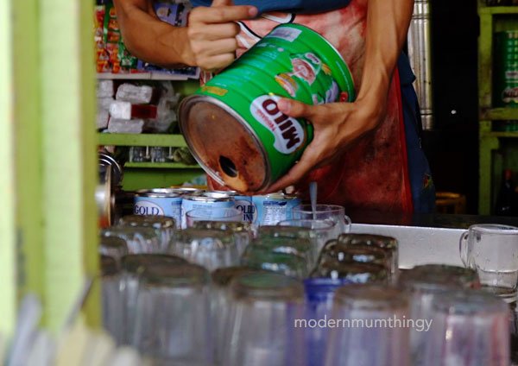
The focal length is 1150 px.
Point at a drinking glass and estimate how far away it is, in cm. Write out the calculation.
Location: (133, 284)
Opposite edges: (122, 342), (150, 254)
Apparent size = √((150 − 122)² + (342 − 254)²) = 92 px
Real size ≈ 8.3 cm
Distance from the camera = focal length × real size ÷ apparent size = 1150 × 8.3 ÷ 92 = 103.8 cm
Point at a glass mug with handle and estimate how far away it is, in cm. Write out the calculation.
Location: (325, 215)
Opposite edges: (293, 208), (350, 222)
Apparent size = √((350 − 293)² + (222 − 208)²) = 59 px
Real size ≈ 7.9 cm
Distance from the camera = focal length × real size ÷ apparent size = 1150 × 7.9 ÷ 59 = 154.0 cm
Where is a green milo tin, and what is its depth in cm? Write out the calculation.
Location: (253, 112)
Opposite edges: (203, 167), (327, 41)
Apparent size = √((327 − 203)² + (167 − 41)²) = 177 px
Real size ≈ 24.8 cm
Distance from the camera = focal length × real size ÷ apparent size = 1150 × 24.8 ÷ 177 = 161.1 cm
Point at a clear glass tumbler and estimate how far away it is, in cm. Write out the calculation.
Location: (207, 247)
Opposite edges: (173, 241), (238, 253)
Apparent size = √((238 − 173)² + (253 − 241)²) = 66 px
Real size ≈ 6.8 cm
Distance from the camera = focal length × real size ÷ apparent size = 1150 × 6.8 ÷ 66 = 118.5 cm
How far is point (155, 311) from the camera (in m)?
0.991
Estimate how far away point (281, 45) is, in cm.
162.6
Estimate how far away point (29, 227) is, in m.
0.849
